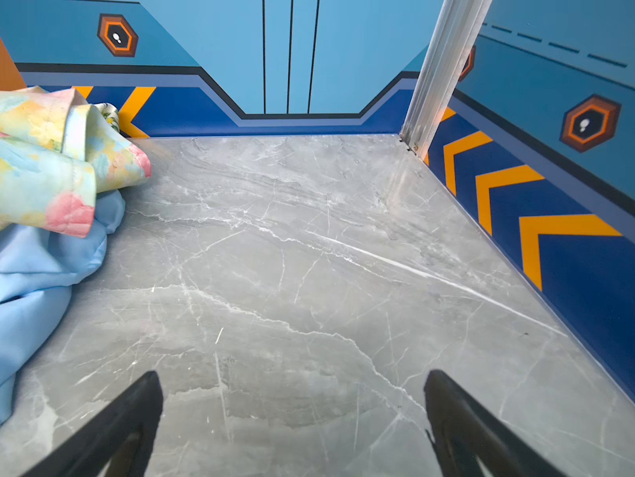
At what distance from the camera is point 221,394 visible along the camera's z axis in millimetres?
171

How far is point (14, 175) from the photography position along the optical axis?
130mm

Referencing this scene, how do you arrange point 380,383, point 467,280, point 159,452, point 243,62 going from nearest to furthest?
point 159,452 → point 380,383 → point 467,280 → point 243,62

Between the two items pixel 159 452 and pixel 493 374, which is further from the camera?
pixel 493 374

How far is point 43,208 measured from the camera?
14.1cm

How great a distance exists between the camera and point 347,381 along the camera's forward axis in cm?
18.9

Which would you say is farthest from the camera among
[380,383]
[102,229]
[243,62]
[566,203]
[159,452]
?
[243,62]

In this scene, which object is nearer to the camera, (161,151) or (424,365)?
(424,365)

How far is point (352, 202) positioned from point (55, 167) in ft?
0.87

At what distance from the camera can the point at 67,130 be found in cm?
20.9

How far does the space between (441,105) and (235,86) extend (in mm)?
327

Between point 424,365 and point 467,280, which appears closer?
point 424,365

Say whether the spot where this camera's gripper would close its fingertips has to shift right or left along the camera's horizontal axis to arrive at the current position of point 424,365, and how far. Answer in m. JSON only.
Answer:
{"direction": "right", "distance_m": 0.087}

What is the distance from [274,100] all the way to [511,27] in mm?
312

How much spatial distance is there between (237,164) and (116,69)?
0.21 m

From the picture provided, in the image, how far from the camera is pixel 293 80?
0.40 metres

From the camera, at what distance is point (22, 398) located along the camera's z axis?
0.15 meters

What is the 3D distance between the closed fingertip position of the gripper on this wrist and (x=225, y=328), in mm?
122

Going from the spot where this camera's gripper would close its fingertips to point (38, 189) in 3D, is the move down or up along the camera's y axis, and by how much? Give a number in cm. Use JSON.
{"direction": "up", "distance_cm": 7.4}

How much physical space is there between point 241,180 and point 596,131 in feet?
1.18

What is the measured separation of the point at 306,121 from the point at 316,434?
41.4cm

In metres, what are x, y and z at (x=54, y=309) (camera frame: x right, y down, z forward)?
(-0.182, 0.046, 0.169)

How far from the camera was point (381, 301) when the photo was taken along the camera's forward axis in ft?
0.78

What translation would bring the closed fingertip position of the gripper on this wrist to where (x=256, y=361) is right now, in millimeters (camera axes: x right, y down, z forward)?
(-34, 33, 92)

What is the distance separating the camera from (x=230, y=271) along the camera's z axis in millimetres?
234

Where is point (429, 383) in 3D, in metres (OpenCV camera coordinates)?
(0.038, 0.046, 0.097)

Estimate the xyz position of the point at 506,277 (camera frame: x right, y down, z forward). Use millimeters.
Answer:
(178, 34, 274)
